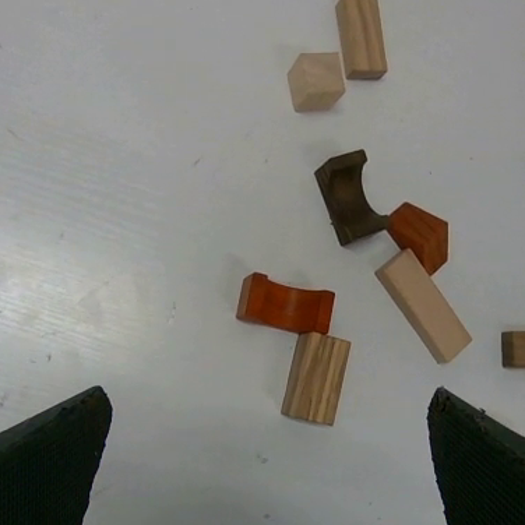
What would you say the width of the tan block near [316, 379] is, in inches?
Close to 1.5 inches.

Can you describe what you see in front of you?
Several small wooden blocks are scattered over a pale surface, in shades from light tan to reddish-orange and dark brown. Some are rectangular, two have a curved cut-out, and one is a reddish block with a pentagon-like outline. Two dark gripper fingers show at the lower left and lower right.

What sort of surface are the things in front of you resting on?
They are resting on a smooth, whitish surface with some scuffs and marks.

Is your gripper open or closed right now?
It's open.

